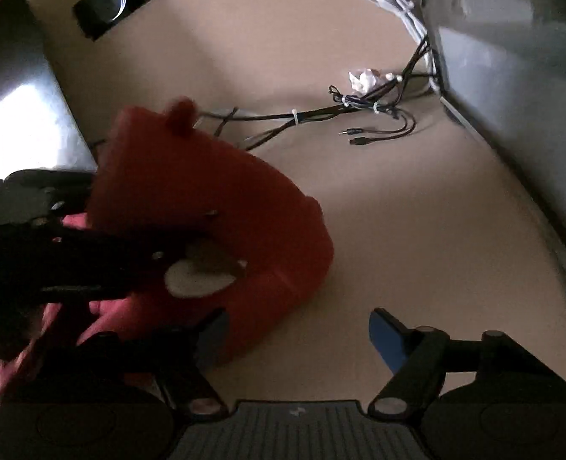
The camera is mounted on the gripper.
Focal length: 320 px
**Compared with point x=319, y=106, is point x=467, y=103 farther from the camera?**
No

**Estimate depth: point x=176, y=32.**
Point x=176, y=32 sits about 40.6 cm away.

**what is distance between point x=254, y=102 and point x=467, y=103**
Estimated: 31.1 cm.

**Verify: point x=402, y=20 has smaller depth from the camera than point x=254, y=102.**
Yes

